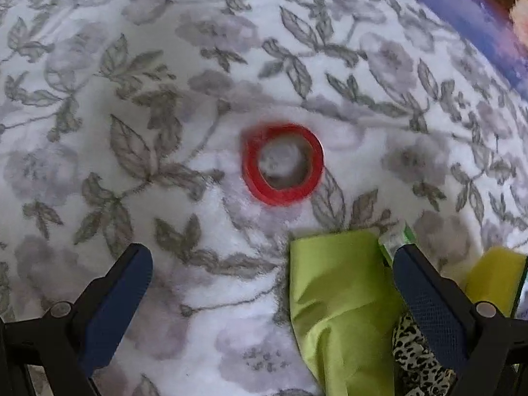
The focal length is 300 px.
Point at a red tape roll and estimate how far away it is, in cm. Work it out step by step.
Position in the image: (273, 196)
Opposite edges: (242, 164), (323, 164)
Apparent size = 323 - 242 = 81 px
Real size ≈ 5.6 cm
Distance from the camera = focal length · real size / apparent size = 300 · 5.6 / 81 = 20.7 cm
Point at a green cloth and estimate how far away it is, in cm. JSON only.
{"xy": [346, 301], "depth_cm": 17.2}
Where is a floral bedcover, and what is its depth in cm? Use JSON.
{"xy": [73, 119], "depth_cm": 19.4}
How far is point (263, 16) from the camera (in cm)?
26.5
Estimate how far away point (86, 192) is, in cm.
18.0
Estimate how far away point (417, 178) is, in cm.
23.4
